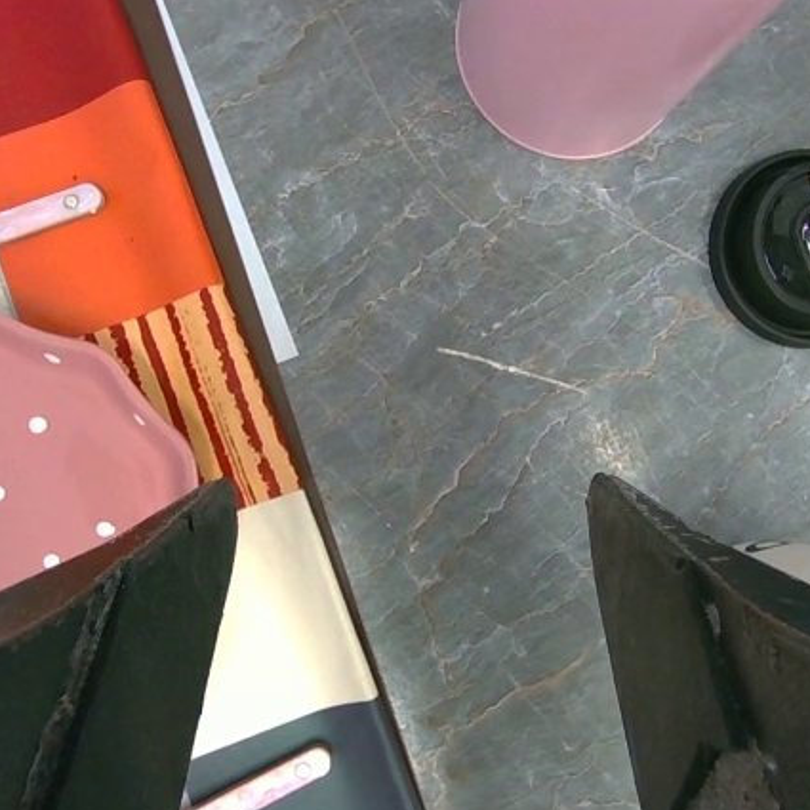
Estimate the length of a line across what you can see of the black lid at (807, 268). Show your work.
Real size ≈ 8.7 cm
Edges: (807, 151), (807, 345)
Size in pixels = 345 − 151 = 194 px
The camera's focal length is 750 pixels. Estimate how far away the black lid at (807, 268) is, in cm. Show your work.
Distance = focal length × real size / size in pixels = 750 × 8.7 / 194 = 33.6 cm
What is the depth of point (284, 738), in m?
0.315
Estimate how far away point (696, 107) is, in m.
0.340
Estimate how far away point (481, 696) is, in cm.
32.5
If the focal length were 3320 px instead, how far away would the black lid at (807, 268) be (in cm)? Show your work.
Distance = focal length × real size / size in pixels = 3320 × 8.7 / 194 = 148.9 cm
